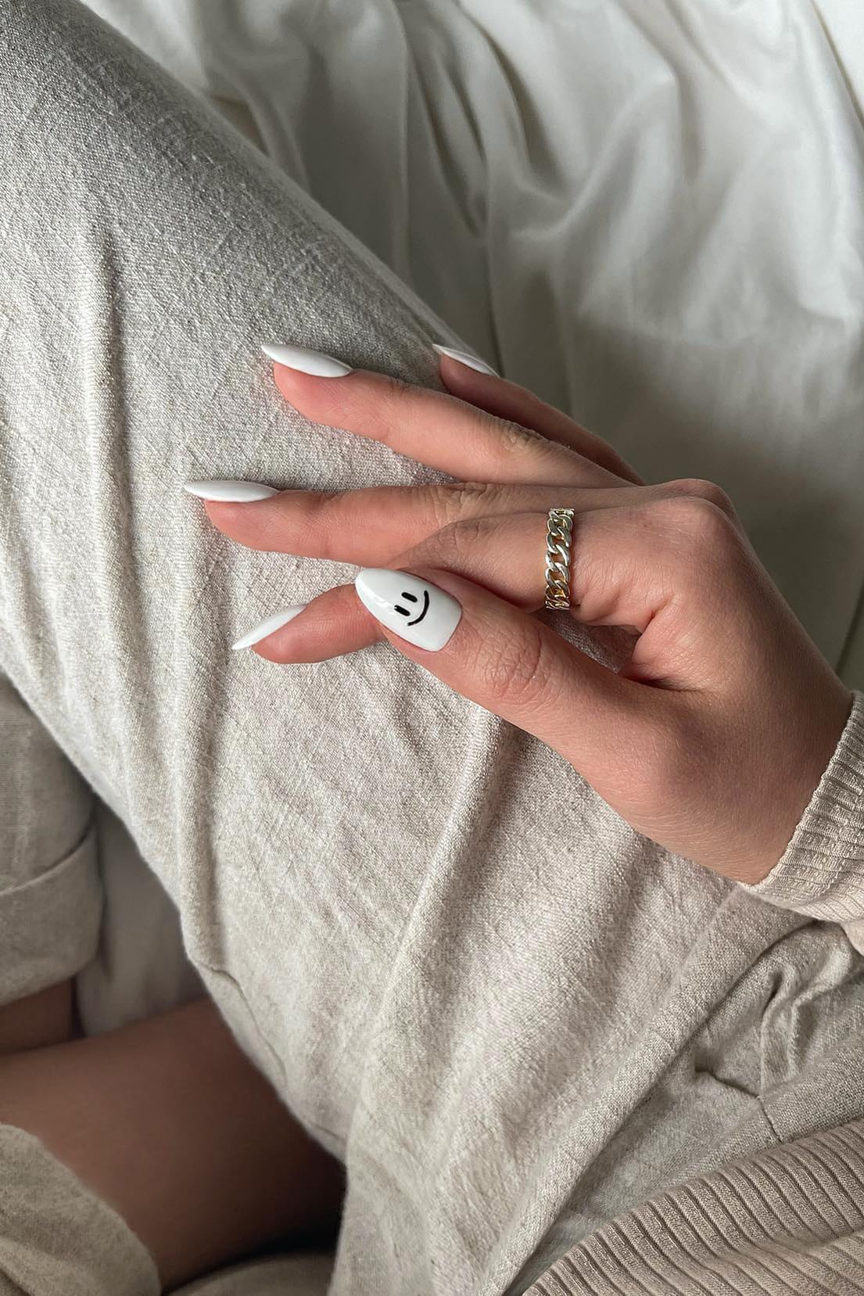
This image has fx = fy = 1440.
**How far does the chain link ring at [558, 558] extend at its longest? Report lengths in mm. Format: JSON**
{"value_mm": 19}

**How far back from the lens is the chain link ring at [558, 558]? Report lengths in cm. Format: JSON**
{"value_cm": 27.6}

